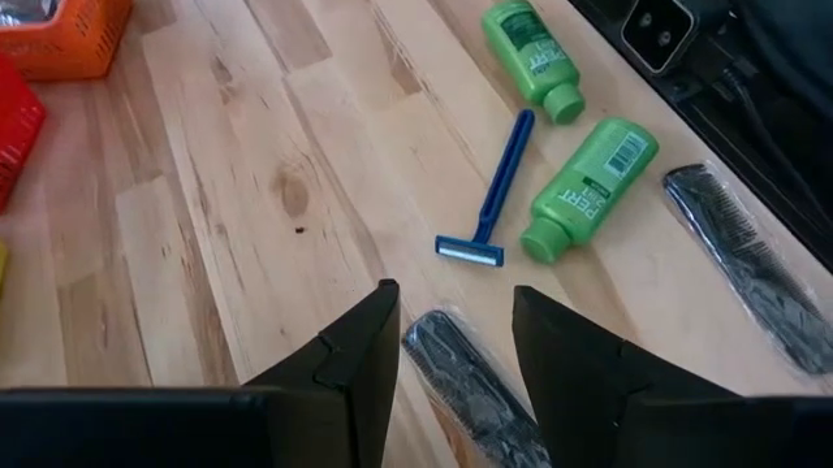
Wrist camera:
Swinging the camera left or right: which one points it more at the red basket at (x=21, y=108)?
Left.

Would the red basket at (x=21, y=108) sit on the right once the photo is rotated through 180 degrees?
Yes.

